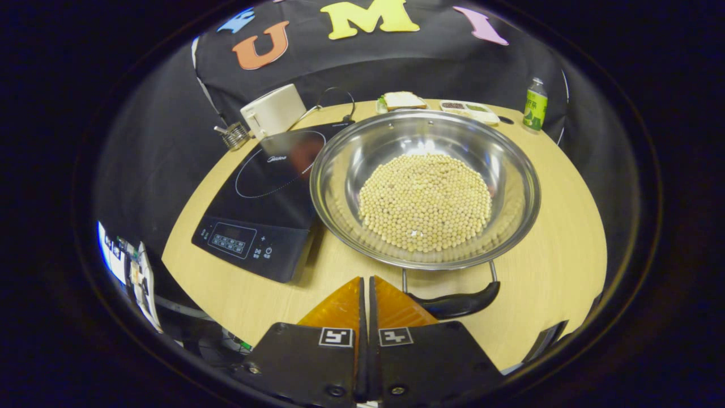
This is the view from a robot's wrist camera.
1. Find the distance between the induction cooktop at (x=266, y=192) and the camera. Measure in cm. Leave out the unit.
24.8
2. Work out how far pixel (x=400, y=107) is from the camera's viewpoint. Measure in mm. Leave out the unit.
397
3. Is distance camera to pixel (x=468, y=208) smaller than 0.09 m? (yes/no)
No
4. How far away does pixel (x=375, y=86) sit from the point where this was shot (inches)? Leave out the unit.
22.5
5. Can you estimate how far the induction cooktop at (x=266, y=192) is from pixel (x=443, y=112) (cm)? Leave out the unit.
32.2
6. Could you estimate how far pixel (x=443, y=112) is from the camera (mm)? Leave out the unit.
247
